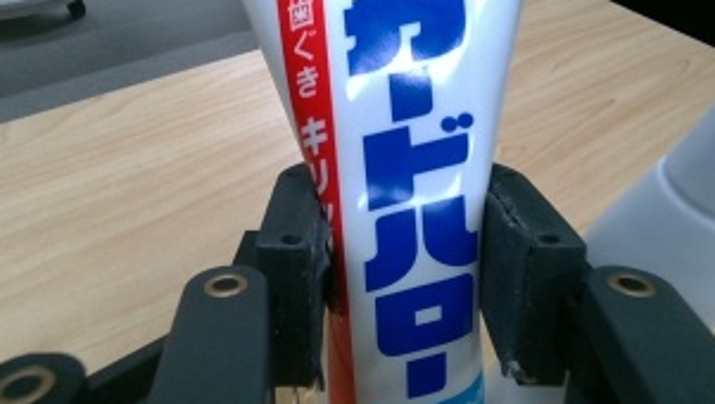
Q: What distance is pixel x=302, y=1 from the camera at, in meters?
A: About 0.079 meters.
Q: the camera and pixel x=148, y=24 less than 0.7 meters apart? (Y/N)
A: N.
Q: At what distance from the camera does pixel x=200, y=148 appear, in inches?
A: Close to 11.7 inches.
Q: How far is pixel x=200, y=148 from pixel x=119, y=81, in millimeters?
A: About 1162 millimeters apart.
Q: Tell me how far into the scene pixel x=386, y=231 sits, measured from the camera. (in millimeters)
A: About 88 millimeters from the camera.
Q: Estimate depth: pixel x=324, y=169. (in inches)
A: It's roughly 3.4 inches from the lens.
